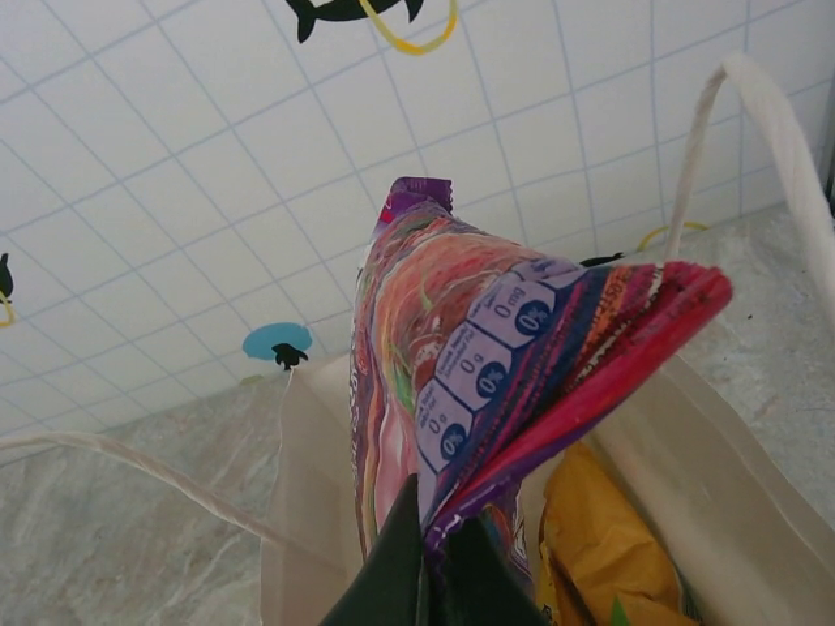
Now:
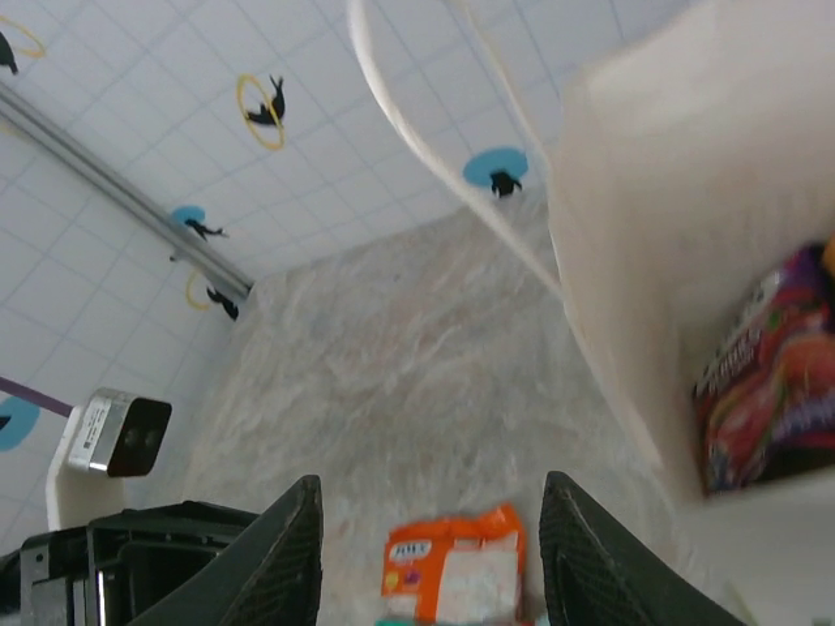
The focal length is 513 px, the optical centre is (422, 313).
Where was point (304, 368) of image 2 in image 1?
[34, 610]
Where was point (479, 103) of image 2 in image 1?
[252, 283]
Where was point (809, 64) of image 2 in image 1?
hidden
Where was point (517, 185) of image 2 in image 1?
[302, 357]
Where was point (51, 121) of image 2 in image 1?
out of view
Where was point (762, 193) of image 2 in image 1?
hidden
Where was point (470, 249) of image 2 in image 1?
[251, 435]
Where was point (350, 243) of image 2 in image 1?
[114, 420]
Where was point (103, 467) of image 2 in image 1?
moved
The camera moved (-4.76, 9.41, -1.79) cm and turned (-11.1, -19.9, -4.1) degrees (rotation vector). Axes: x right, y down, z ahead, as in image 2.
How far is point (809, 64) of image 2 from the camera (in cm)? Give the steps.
In image 1: hidden, so can't triangulate
Depth by eye ≈ 21.8 cm
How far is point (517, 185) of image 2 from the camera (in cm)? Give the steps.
In image 1: (302, 357)
Lens distortion: small
Corrected for the turn = (302, 357) rotated by (11.1, 19.9, 4.1) degrees = (484, 254)
Shift in y = 254 − 185 = 69 px
Pixels from centre = 254 − 313 = -59 px
Depth = (focal length × move down − pixels from centre × move ahead) / shift = (513 × 9.41 − (-59) × (-1.79)) / 69 = (4827.33 − 105.61) / 69 = 4721.72 / 69 = 68.4 cm
